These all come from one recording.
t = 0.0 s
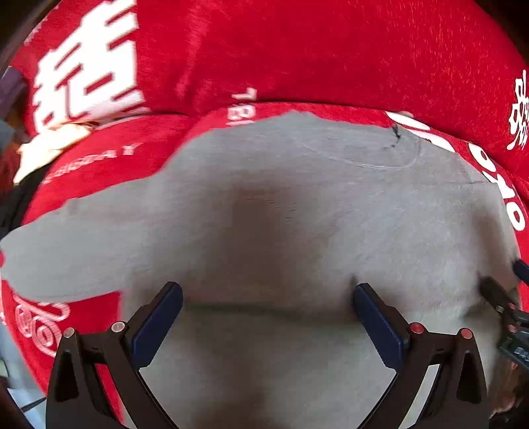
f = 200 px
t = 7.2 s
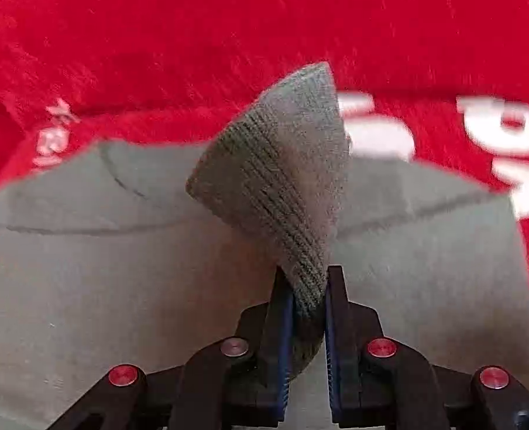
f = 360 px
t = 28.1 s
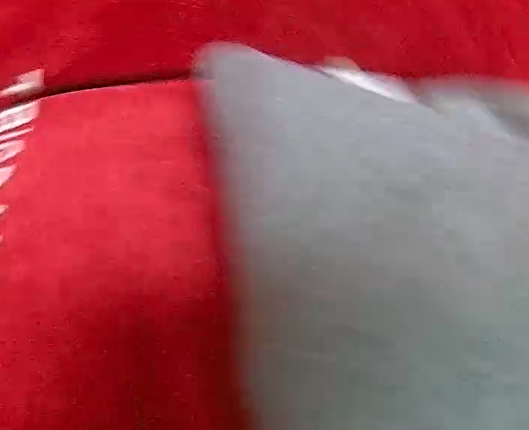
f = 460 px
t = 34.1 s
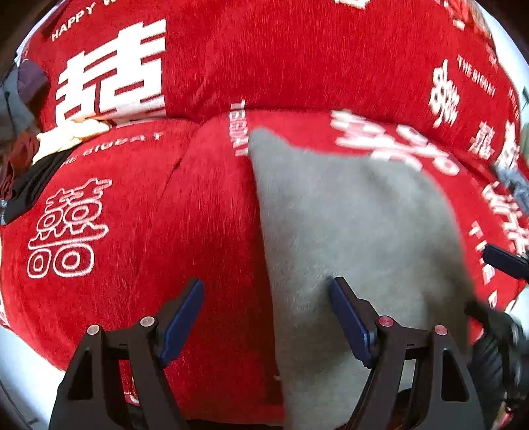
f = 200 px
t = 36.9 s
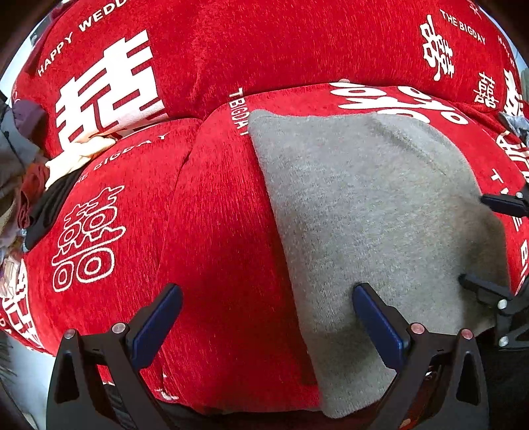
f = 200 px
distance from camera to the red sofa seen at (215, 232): 190 millimeters
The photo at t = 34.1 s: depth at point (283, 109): 405 millimeters
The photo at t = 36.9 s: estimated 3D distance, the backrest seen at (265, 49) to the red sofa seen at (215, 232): 362 millimeters
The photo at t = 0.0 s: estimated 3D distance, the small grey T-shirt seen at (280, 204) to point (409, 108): 260 millimeters
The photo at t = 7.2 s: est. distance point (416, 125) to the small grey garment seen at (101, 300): 276 millimeters
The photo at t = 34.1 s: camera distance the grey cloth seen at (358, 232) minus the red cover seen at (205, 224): -62 millimeters
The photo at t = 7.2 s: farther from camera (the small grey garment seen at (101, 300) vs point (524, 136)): Point (524, 136)
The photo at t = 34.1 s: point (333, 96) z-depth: 376 millimeters
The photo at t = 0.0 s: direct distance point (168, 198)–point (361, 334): 182 millimeters
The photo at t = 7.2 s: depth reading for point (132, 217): 237 millimeters
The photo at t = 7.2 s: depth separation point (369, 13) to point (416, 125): 65 millimeters
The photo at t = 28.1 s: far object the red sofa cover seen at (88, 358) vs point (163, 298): Point (163, 298)
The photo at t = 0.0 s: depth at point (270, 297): 116 millimeters
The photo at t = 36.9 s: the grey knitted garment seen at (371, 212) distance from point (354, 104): 281 millimeters
